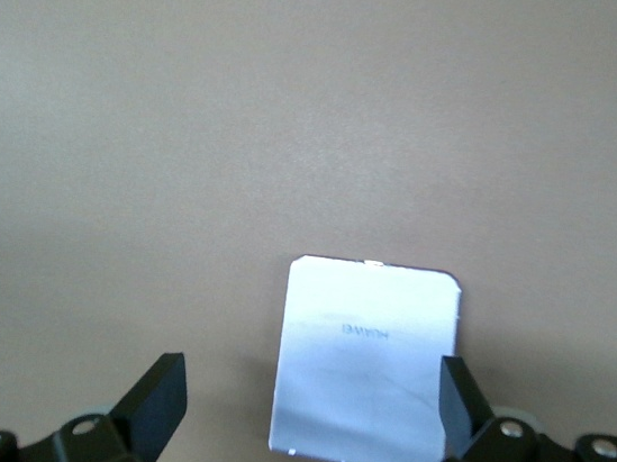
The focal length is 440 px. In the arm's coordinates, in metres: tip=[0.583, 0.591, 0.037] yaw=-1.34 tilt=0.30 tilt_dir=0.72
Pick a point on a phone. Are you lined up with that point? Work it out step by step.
Phone: pixel (366, 358)
Spot straight below the gripper: (331, 352)
Offset right in the image ≈ 0.016 m
Offset up in the image ≈ -0.003 m
Image right, in the arm's axes = (cos(yaw), sin(yaw)) = (cos(-1.34), sin(-1.34)) = (0.229, -0.973)
Image up, in the arm's axes = (-sin(yaw), cos(yaw)) = (0.973, 0.229)
Move = offset right × image right + offset up × image up = 0.016 × (0.229, -0.973) + (-0.003) × (0.973, 0.229) = (0.001, -0.016) m
Target = tip + move = (0.583, 0.591) + (0.001, -0.016) = (0.584, 0.575) m
Distance to move = √(0.001² + (-0.016)²) = 0.016 m
Lined up (within 0.02 m)? 0.016 < 0.02, so yes
